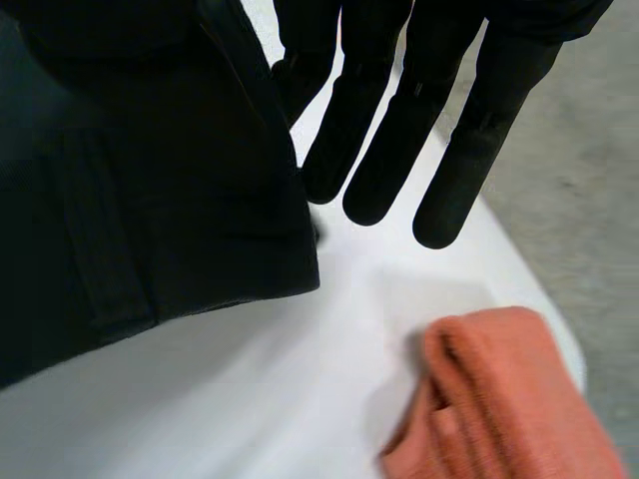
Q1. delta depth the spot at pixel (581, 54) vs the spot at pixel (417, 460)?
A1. 254 millimeters.

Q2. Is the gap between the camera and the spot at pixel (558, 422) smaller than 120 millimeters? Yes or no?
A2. No.

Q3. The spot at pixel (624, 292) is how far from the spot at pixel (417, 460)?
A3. 481 millimeters.

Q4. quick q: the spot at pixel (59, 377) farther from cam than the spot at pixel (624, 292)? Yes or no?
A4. No.

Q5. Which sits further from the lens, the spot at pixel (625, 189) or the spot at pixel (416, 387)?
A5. The spot at pixel (625, 189).

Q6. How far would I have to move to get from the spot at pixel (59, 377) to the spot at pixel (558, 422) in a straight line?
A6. 323 millimeters.

